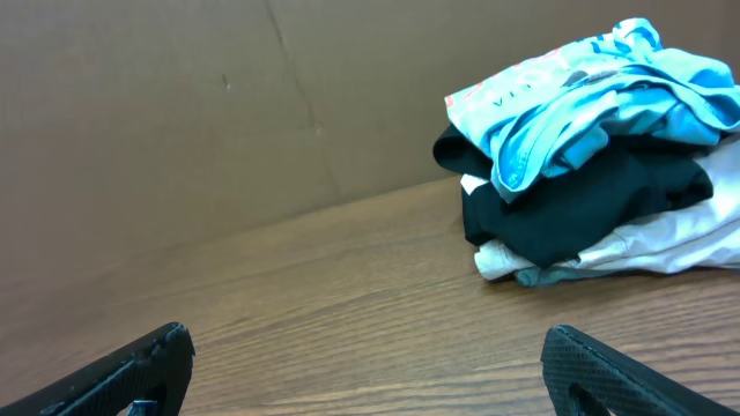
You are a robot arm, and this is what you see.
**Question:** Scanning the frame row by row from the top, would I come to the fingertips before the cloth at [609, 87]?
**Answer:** no

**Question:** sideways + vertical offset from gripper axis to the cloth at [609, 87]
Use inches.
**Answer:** 7.6 to the right and 1.4 up

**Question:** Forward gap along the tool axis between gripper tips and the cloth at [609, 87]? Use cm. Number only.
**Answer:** 24.0

